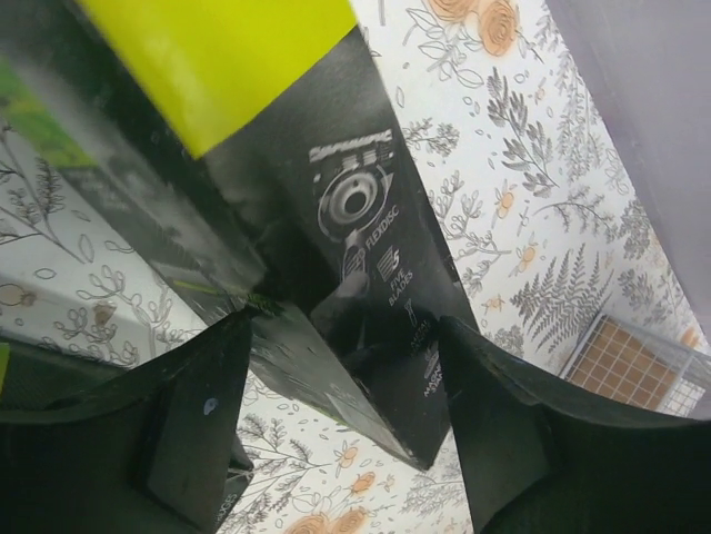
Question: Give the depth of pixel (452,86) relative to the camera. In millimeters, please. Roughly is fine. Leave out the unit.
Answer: 230

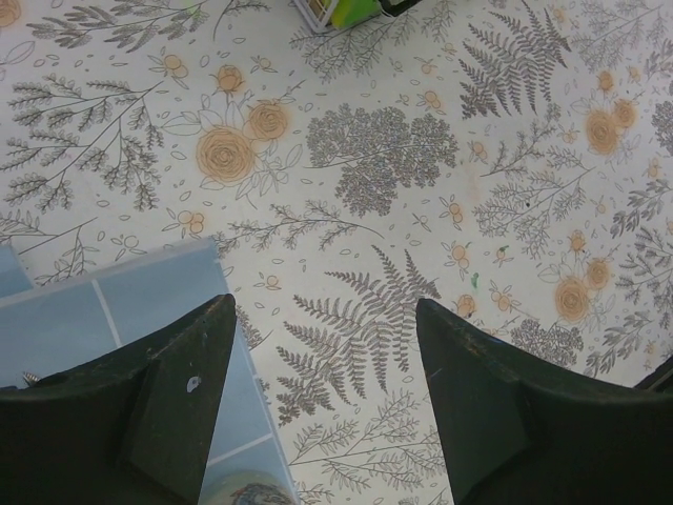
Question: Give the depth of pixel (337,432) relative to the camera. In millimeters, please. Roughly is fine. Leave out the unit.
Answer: 295

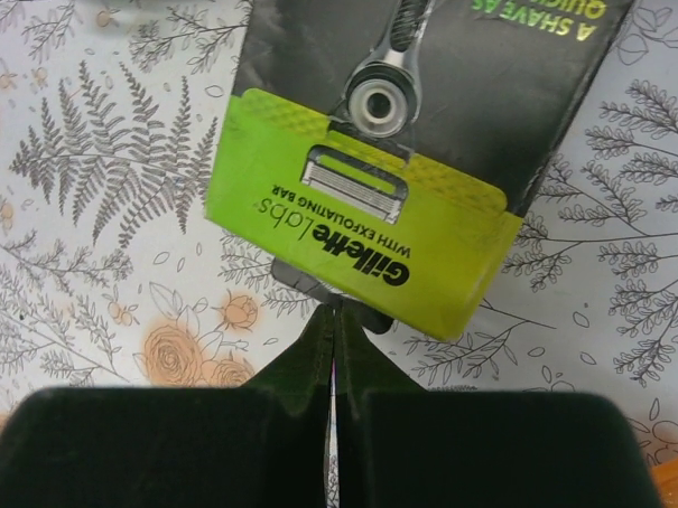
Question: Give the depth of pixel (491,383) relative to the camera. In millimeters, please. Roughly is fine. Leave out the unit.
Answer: 180

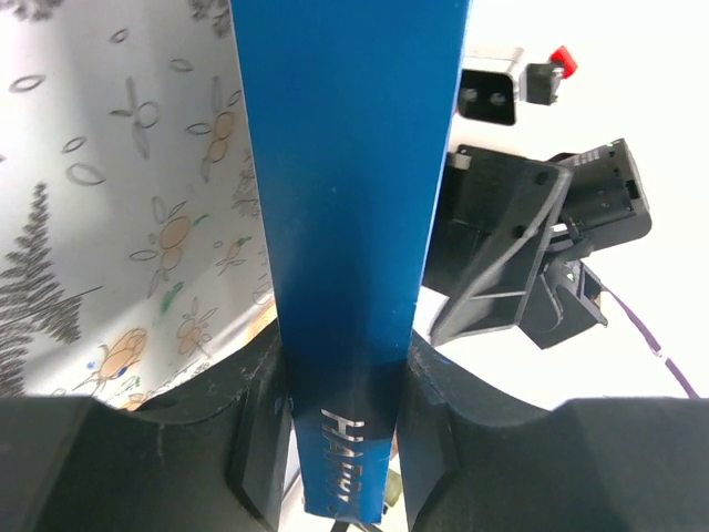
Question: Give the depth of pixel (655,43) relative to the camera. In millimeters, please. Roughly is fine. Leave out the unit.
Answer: 569

